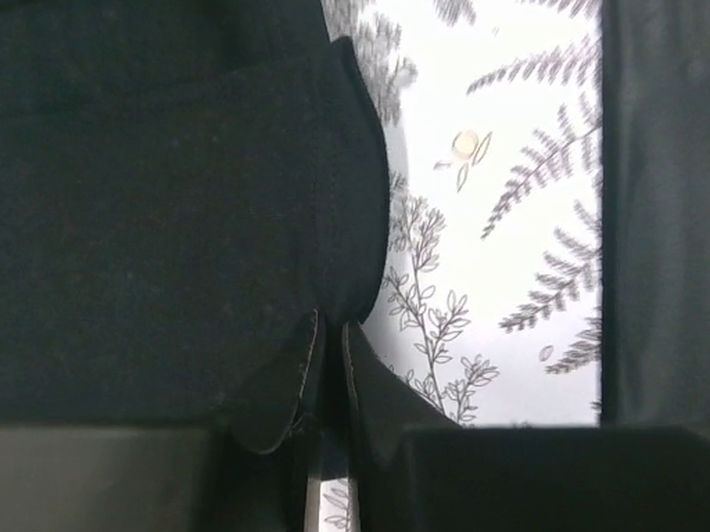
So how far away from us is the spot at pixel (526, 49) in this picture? Looks like 15.7 centimetres.
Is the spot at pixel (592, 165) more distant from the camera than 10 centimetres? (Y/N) Y.
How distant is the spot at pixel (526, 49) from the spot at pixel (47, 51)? Around 14.6 centimetres.
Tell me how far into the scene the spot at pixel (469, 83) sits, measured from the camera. Somewhere near 15.9 centimetres.
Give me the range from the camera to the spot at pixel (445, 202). 16.5 centimetres or so.
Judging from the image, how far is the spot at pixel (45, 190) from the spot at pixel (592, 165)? About 17.0 centimetres.
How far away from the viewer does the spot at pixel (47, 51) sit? The camera is 16.6 centimetres from the spot at pixel (47, 51).
